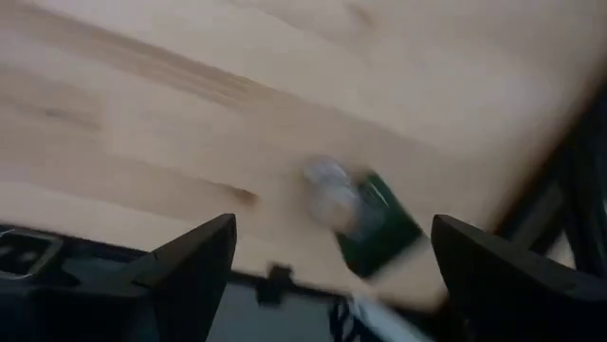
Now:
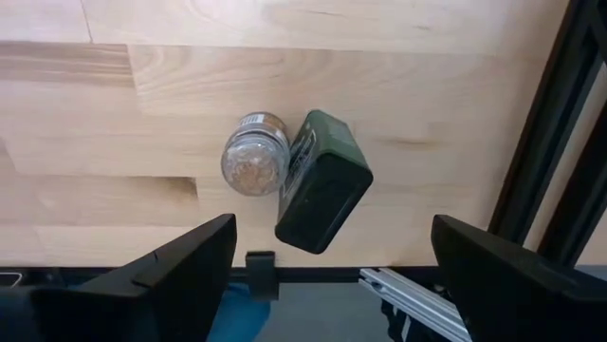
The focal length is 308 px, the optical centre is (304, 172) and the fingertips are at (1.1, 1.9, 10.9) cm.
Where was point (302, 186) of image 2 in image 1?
[378, 232]
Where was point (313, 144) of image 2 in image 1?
[385, 207]
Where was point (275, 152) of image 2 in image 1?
[355, 202]
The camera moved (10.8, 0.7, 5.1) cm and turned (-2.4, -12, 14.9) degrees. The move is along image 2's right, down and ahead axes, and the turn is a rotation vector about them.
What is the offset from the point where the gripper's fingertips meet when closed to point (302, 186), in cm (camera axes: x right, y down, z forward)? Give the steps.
Same point in image 1: (378, 232)
Lens distortion: small
Corrected for the turn = (378, 232) rotated by (2.4, 12, -14.9) degrees = (462, 192)
Parallax in x = 462 - 302 = 160 px
Pixels from centre = 462 - 304 = 158 px
Depth = (focal length * move right - pixels from centre * move ahead) / parallax = (308 * 10.8 - 158 * 5.1) / 160 = (3326.4 - 805.8) / 160 = 2520.6 / 160 = 15.8 cm
Right of the camera = (x - centre x) * depth / focal length = (302 - 304) * 15.8 / 308 = -0.1 cm
Down from the camera = (y - centre y) * depth / focal length = (186 - 172) * 15.8 / 308 = 0.7 cm
Offset = (right, down, depth) - fingertips = (-0.1, 0.7, 15.8) - (1.1, 1.9, 10.9) = (-1.2, -1.2, 4.9) cm
Between the fingers? no
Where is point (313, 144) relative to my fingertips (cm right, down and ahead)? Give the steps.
Same point in image 1: (385, 207)
Lens distortion: small
Corrected for the turn = (385, 207) rotated by (2.4, 12, -14.9) degrees = (463, 164)
Parallax in x = 463 - 313 = 150 px
Pixels from centre = 463 - 304 = 159 px
Depth = (focal length * move right - pixels from centre * move ahead) / parallax = (308 * 10.8 - 159 * 5.1) / 150 = (3326.4 - 810.9) / 150 = 2515.5 / 150 = 16.8 cm
Right of the camera = (x - centre x) * depth / focal length = (313 - 304) * 16.8 / 308 = 0.5 cm
Down from the camera = (y - centre y) * depth / focal length = (144 - 172) * 16.8 / 308 = -1.5 cm
Offset = (right, down, depth) - fingertips = (0.5, -1.5, 16.8) - (1.1, 1.9, 10.9) = (-0.6, -3.4, 5.9) cm
Between the fingers? no
